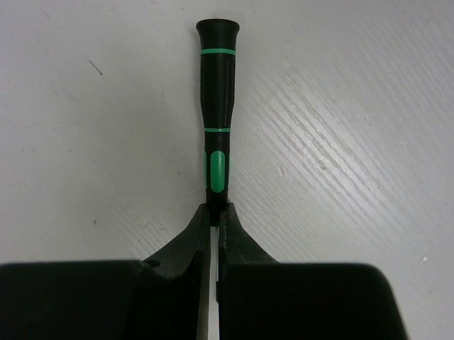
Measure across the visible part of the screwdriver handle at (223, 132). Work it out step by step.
Physical span ~ 8.2 cm
Edge pixels: (217, 19), (227, 198)
Span in pixels = sqrt((227 - 217)**2 + (198 - 19)**2) = 179 px
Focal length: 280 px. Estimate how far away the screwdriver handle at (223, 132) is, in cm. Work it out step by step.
Distance = focal length * physical span / span in pixels = 280 * 8.2 / 179 = 12.8 cm
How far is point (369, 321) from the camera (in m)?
0.03
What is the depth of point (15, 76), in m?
0.14
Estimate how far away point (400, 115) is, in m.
0.14
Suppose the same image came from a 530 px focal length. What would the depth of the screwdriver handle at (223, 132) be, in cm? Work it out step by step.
Distance = focal length * physical span / span in pixels = 530 * 8.2 / 179 = 24.3 cm
